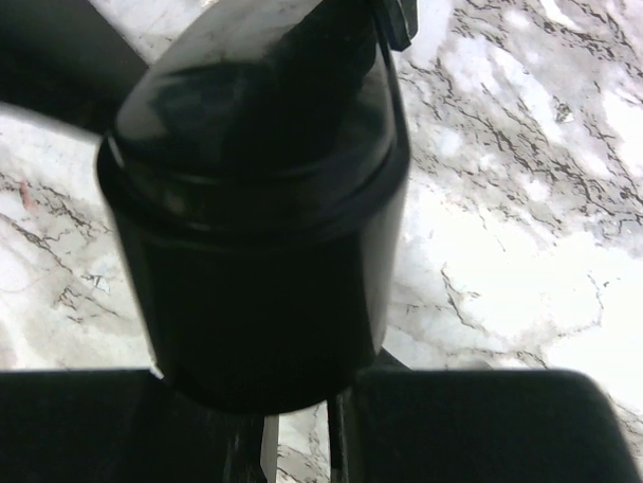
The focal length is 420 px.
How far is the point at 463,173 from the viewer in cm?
16.9

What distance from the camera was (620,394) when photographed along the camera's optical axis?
17.5 cm

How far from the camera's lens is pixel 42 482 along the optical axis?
2.9cm

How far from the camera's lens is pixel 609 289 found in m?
0.171

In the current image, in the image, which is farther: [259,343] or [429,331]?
[429,331]

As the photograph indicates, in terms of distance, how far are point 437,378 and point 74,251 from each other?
19.5cm

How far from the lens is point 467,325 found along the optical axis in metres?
0.177

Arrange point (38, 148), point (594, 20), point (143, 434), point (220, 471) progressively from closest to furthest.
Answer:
point (143, 434) → point (220, 471) → point (594, 20) → point (38, 148)

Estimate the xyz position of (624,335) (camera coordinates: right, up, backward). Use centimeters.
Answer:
(12.8, -3.9, -17.2)

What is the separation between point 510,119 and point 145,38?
6.04 inches

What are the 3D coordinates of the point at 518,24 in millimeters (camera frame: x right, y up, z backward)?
(77, 85, -161)

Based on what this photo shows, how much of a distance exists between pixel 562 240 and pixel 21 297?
24.1 cm

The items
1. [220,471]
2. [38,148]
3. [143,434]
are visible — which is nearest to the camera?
[143,434]

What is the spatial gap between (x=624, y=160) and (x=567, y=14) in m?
0.061

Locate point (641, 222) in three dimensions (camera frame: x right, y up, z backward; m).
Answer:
(0.130, 0.008, -0.167)

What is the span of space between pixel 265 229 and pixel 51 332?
0.184 m

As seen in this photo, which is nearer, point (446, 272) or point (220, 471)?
point (220, 471)

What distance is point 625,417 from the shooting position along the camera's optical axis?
17.6 centimetres

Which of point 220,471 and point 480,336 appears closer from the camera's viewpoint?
point 220,471

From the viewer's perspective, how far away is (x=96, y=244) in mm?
185

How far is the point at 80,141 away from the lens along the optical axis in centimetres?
18.0

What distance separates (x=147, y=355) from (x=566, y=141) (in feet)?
0.664

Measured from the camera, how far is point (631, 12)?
158 mm
